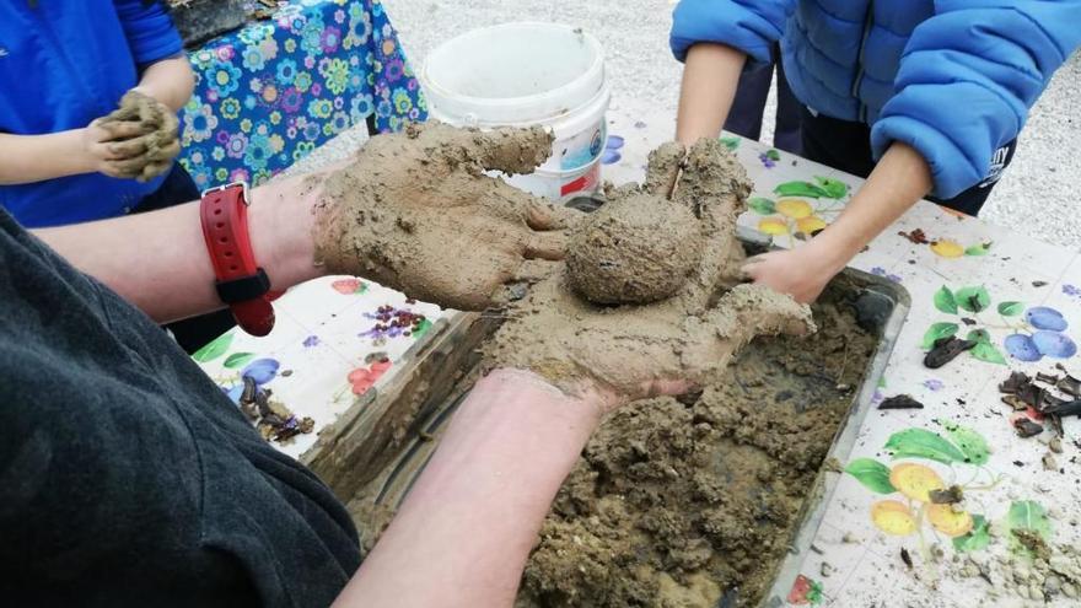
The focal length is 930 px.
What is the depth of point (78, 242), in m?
0.478
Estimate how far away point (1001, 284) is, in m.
0.693
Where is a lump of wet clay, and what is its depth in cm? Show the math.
Position in the image: (634, 251)
Edge pixels: (568, 274), (700, 229)
Size in the image = √((700 - 568)² + (274 - 229)²) = 139 px
Physical size ≈ 7.5 cm
Distance = focal length · physical size / size in the image = 930 · 7.5 / 139 = 50.2 cm
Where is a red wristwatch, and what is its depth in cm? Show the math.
Position in the image: (236, 258)
Edge pixels: (218, 187), (257, 334)
Size in the image = √((257 - 218)² + (334 - 187)²) = 152 px
Physical size ≈ 8.3 cm
Distance = focal length · physical size / size in the image = 930 · 8.3 / 152 = 50.8 cm
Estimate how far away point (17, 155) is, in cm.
64.7
